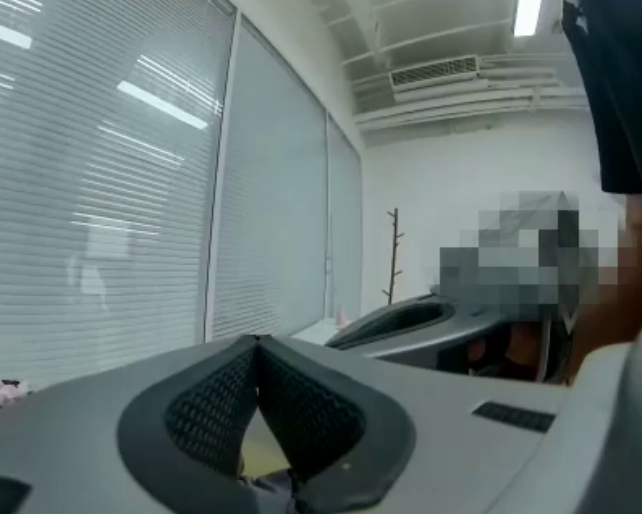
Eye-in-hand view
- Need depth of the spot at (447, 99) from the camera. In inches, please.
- 83.0 inches
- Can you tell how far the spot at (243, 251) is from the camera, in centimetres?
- 95.1 centimetres
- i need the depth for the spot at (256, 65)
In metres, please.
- 0.947 metres
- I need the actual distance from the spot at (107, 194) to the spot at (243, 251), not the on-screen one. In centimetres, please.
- 56.3 centimetres
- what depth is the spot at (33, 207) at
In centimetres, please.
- 28.6 centimetres
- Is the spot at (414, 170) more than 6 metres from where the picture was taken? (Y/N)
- N
